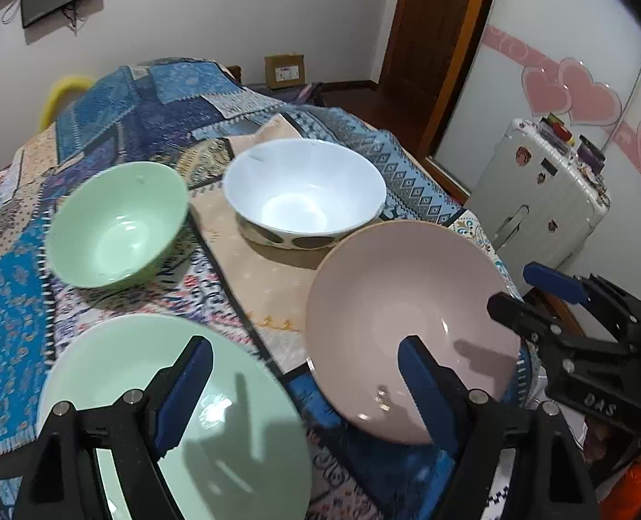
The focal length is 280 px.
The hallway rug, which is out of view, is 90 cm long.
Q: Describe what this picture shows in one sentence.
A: Pale green, white and pink dishes sit on a patchwork cloth in a room, with black and blue gripper jaws reaching in from the edges.
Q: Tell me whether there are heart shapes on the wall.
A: Yes, there are pink hearts on the wall.
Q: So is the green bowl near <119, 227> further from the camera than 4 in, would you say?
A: yes
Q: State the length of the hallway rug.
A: The hallway rug is 90 cm long.
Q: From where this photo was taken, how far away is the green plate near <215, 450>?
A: approx. 5.3 in
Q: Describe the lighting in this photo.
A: Bright indoor light with shiny reflections
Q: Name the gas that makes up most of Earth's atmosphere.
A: Nitrogen makes up most of Earth's atmosphere.
